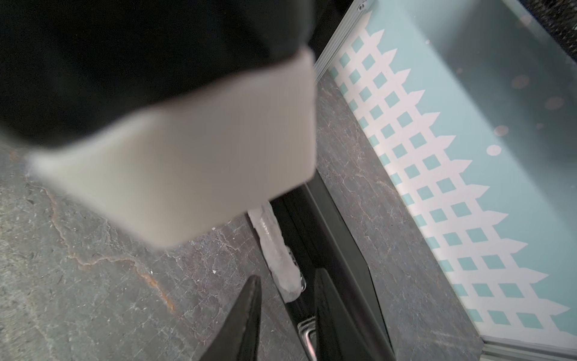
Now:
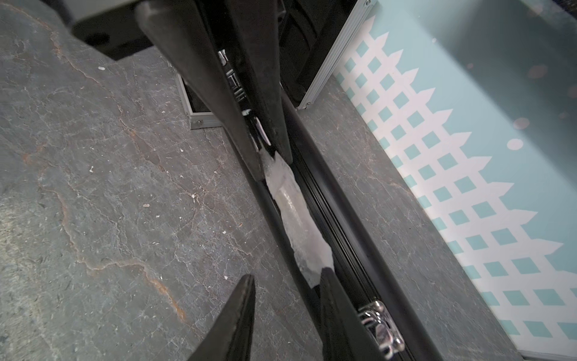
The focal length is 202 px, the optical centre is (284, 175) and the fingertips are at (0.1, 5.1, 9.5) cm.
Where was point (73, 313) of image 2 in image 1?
[66, 306]
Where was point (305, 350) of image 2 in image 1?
[286, 337]
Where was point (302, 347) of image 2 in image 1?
[284, 334]
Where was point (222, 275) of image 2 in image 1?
[211, 270]
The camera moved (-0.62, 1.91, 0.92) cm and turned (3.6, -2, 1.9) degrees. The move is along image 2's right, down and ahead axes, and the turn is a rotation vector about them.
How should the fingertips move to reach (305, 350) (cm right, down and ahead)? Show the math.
In image 1: (286, 337)
Lens distortion: small
Without the rotation = (286, 337) rotated by (-3.6, 2, -1.9) degrees = (299, 359)
Parallax in y = 359 - 350 = 9 px, too small to triangulate
Depth ~ 25.7 cm
Right of the camera ~ 2.7 cm
Down from the camera ~ 20.8 cm
Offset = (right, down, depth) - fingertips = (2.7, 20.8, 25.7) - (0.1, 5.1, 9.5) = (2.6, 15.7, 16.2) cm
Is that point where the fingertips would close? no
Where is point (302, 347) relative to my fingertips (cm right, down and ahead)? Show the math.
In image 1: (284, 334)
Lens distortion: small
Without the rotation = (284, 334) rotated by (-3.6, 2, -1.9) degrees = (297, 356)
Parallax in y = 356 - 347 = 9 px, too small to triangulate
Depth ~ 25.7 cm
Right of the camera ~ 2.3 cm
Down from the camera ~ 20.4 cm
Offset = (right, down, depth) - fingertips = (2.3, 20.4, 25.7) - (0.1, 5.1, 9.5) = (2.2, 15.3, 16.2) cm
Is that point where the fingertips would close? no
